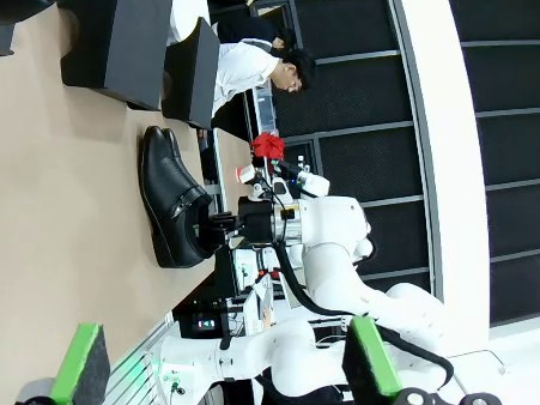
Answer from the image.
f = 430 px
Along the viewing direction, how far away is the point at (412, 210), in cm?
It's roughly 502.3 centimeters from the lens.

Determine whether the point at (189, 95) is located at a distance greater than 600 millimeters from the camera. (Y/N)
Y

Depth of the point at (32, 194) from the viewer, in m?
Somewhere near 0.429 meters.

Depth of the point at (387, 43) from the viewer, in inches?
Maybe 192.6 inches.

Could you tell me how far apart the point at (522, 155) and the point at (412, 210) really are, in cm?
It's about 150.6 centimeters.

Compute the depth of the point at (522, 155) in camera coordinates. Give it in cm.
That's 444.3 centimeters.

